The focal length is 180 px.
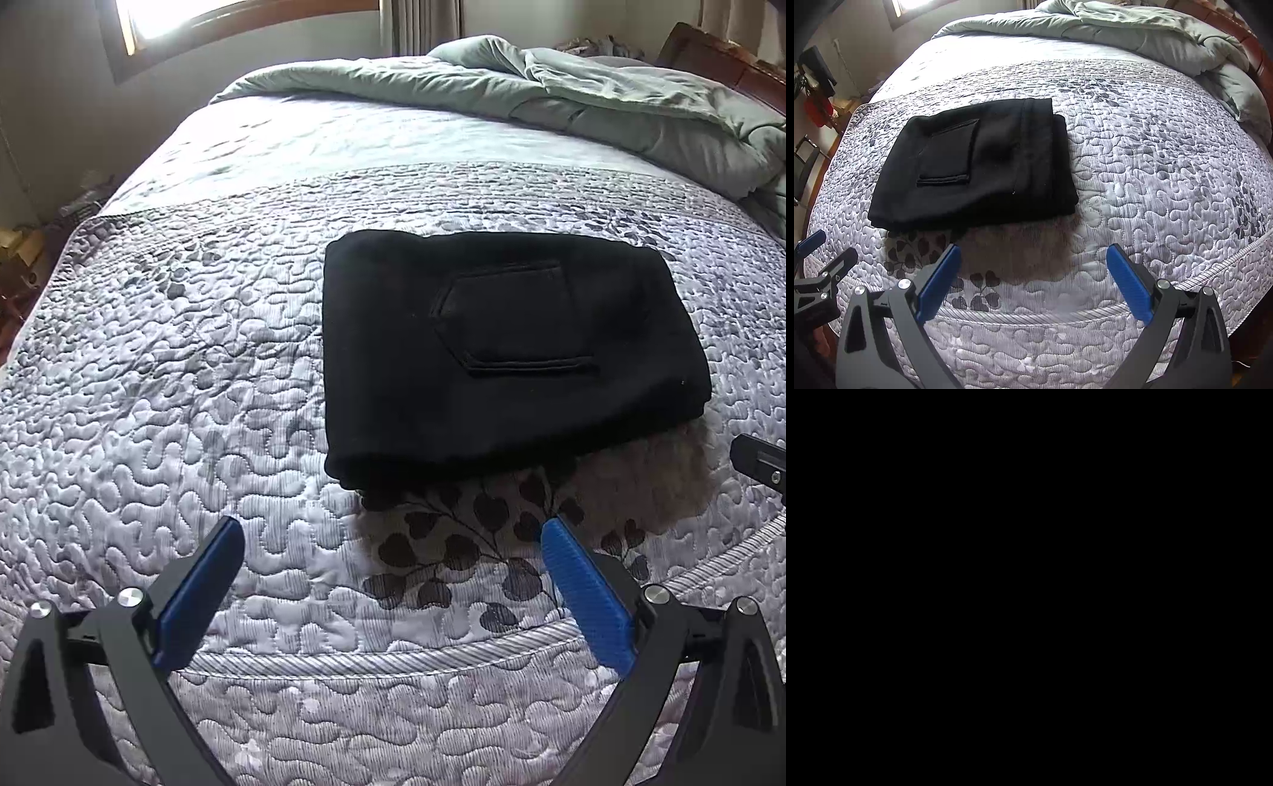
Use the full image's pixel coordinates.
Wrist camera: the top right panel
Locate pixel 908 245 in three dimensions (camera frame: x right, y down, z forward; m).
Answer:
(-0.186, 0.072, 0.219)

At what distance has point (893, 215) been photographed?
19.8 centimetres

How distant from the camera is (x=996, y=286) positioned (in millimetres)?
198

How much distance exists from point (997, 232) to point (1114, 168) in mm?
183

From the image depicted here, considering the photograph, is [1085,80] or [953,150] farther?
[1085,80]

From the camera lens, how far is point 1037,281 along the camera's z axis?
0.650 ft

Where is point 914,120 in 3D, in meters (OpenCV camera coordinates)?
(-0.214, -0.136, 0.257)

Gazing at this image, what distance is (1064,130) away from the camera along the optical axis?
266 mm

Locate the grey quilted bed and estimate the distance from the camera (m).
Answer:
(1169, 180), 0.230 m

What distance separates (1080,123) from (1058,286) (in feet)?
0.827

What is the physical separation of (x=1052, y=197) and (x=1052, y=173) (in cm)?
2.4

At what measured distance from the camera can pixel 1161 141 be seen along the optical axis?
0.866 ft

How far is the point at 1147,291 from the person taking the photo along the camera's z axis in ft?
0.214

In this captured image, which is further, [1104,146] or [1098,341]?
[1104,146]

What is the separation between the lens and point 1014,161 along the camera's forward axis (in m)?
0.201

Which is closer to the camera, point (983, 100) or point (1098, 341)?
point (1098, 341)

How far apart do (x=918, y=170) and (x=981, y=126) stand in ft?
0.369

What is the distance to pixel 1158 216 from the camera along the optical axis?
20.9 centimetres
